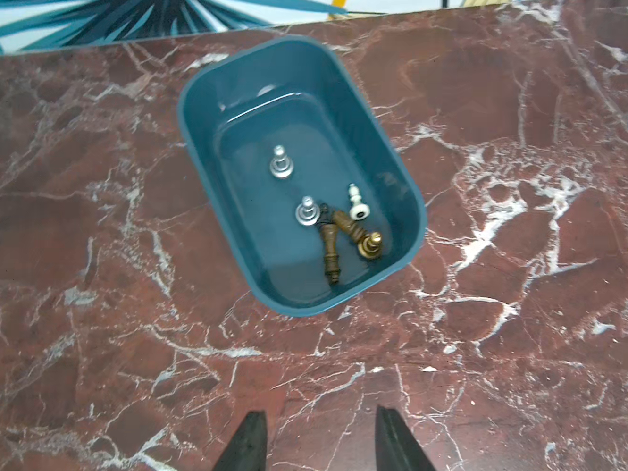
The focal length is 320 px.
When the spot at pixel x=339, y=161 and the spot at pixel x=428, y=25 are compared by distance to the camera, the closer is the spot at pixel x=339, y=161.
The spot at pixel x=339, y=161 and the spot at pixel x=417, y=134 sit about 9.9 cm from each other.
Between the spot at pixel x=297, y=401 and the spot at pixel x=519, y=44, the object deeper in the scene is the spot at pixel x=519, y=44.
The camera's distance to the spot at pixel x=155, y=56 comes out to 39.7 cm.
